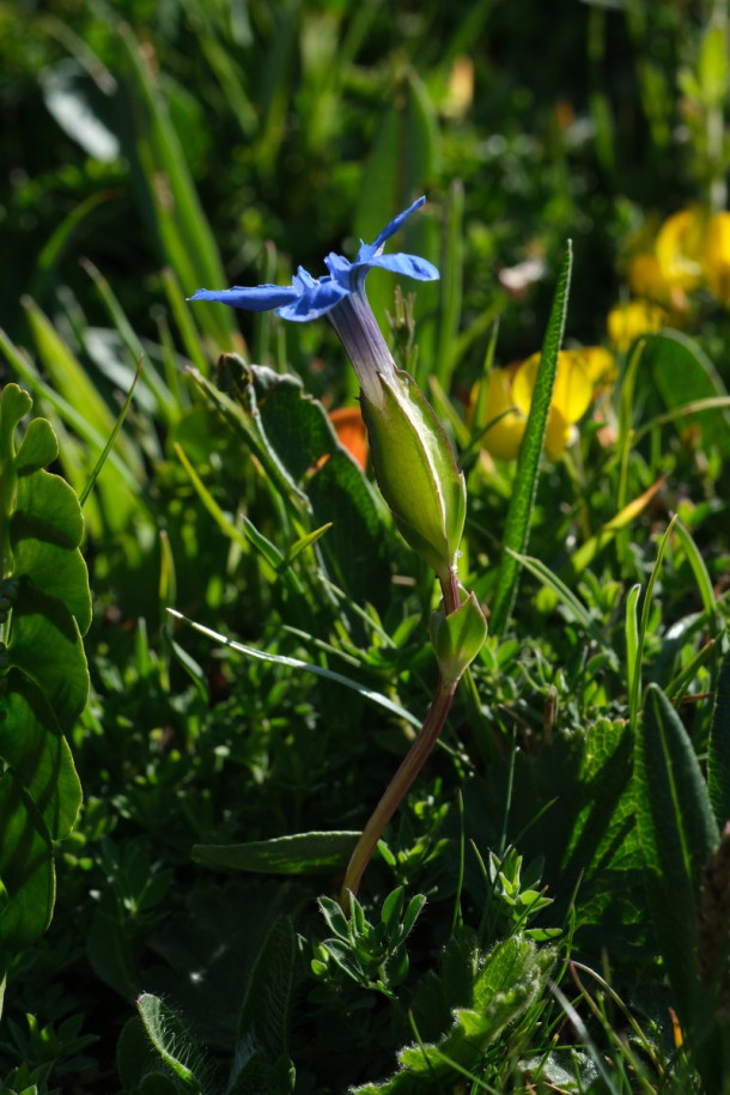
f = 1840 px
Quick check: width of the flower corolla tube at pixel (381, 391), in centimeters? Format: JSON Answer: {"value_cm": 0.4}
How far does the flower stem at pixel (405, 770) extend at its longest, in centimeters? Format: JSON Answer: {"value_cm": 2.6}
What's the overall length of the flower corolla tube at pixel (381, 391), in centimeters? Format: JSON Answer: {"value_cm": 2.5}
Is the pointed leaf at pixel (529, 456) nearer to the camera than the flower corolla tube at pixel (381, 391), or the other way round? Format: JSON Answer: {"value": "flower corolla tube"}
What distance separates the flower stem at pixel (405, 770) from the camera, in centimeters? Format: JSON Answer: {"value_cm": 13.7}
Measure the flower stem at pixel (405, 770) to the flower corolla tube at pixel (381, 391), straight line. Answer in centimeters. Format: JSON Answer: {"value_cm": 2.8}
